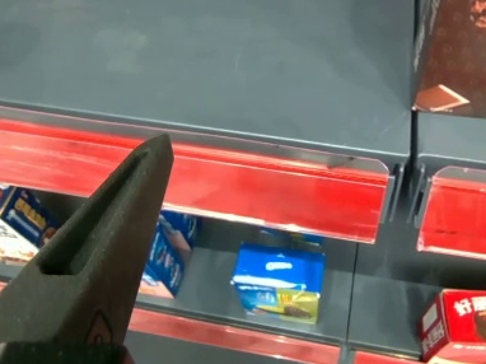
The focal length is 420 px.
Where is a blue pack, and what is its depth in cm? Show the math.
Position in the image: (276, 281)
Edges: (233, 276), (319, 288)
Size in the image = sqrt((319 - 233)^2 + (288 - 276)^2) = 87 px
True size: about 9.5 cm
Depth = focal length * true size / size in the image = 420 * 9.5 / 87 = 45.9 cm
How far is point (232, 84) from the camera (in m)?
0.227
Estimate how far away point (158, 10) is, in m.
0.263
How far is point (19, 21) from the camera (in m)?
0.261
